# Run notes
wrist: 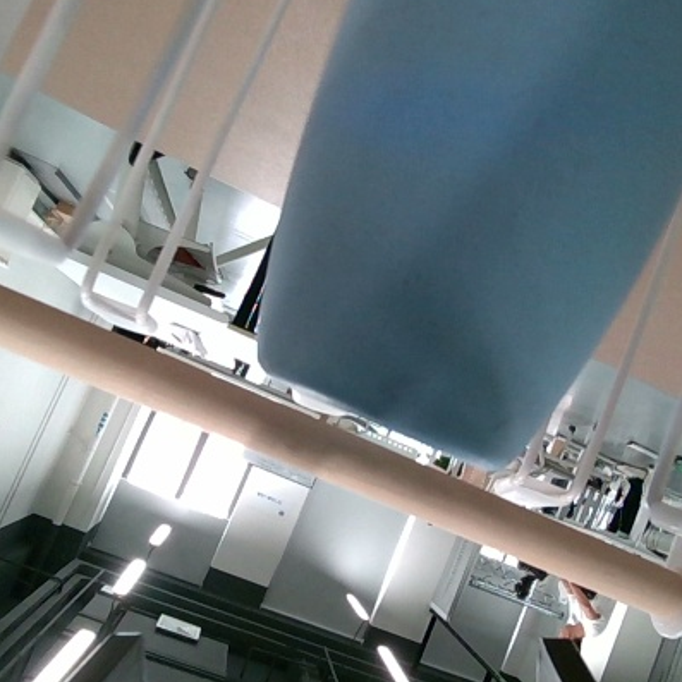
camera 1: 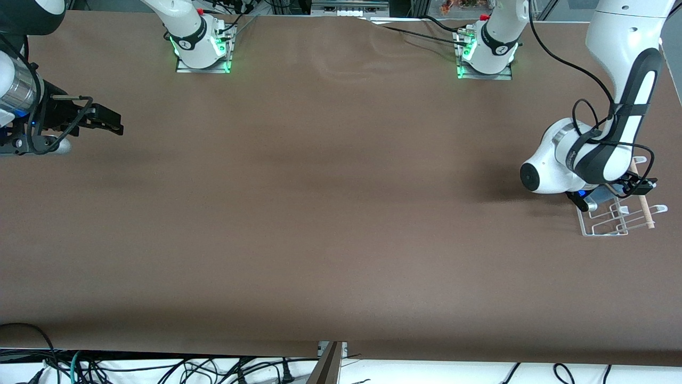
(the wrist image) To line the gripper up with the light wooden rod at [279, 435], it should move 2cm left and 5cm up.
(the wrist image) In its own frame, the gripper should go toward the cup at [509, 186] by 3cm right and 10cm up.
